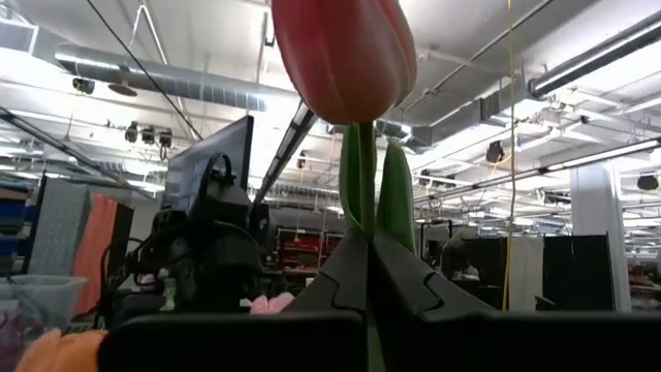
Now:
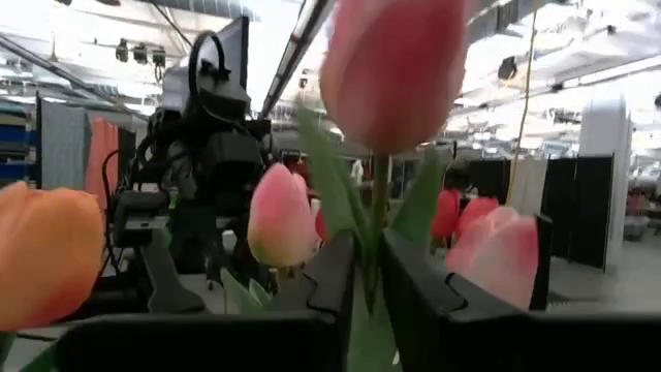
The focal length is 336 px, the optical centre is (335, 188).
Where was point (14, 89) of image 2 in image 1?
[22, 165]
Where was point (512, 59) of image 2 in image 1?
[498, 143]
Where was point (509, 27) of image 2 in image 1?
[492, 117]
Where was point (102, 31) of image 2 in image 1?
[115, 115]
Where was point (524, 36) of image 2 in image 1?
[506, 125]
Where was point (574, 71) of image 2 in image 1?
[557, 155]
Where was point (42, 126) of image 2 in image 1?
[43, 203]
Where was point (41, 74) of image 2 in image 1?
[51, 152]
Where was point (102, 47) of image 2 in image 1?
[114, 129]
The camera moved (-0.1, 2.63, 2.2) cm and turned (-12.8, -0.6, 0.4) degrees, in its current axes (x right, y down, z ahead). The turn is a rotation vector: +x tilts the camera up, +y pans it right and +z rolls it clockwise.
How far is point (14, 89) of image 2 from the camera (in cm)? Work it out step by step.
Same point in image 1: (22, 165)
Lens distortion: small
Corrected for the turn = (22, 165) rotated by (12.8, 0.6, -0.4) degrees = (16, 90)
Disparity in x = 16 - 14 = 2 px, too small to triangulate
Depth by eye ≈ 377.2 cm
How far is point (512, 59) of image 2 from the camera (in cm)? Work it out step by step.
Same point in image 1: (498, 143)
Lens distortion: small
Corrected for the turn = (498, 143) rotated by (12.8, 0.6, -0.4) degrees = (511, 61)
Disparity in y = 61 - 59 = 2 px, too small to triangulate
Depth by eye ≈ 338.9 cm
